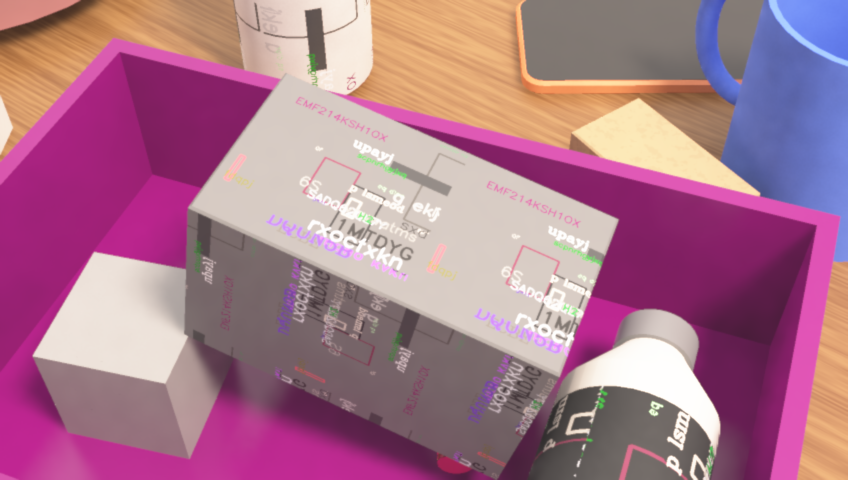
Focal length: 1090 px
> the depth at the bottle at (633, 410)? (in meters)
0.35
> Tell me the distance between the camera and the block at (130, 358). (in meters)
0.38
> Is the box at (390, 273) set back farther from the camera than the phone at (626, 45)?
No
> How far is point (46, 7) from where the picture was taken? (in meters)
0.57
